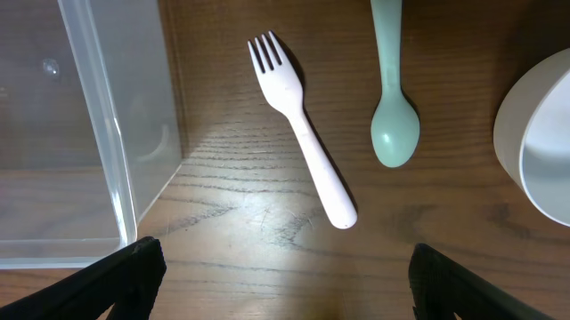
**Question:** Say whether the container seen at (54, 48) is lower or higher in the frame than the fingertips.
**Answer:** Higher

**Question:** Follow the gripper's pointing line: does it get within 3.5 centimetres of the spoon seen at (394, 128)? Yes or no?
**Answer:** No

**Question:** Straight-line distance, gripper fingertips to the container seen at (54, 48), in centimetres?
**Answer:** 21.9 centimetres

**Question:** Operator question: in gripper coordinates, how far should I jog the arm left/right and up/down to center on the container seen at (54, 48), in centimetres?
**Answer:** Left 15.8 centimetres, then up 5.9 centimetres

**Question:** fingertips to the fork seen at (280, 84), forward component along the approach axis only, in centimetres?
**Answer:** 12.2 centimetres

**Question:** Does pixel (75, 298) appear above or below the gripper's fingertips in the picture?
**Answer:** Below

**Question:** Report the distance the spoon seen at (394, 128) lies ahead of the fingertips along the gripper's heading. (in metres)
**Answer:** 0.119 metres

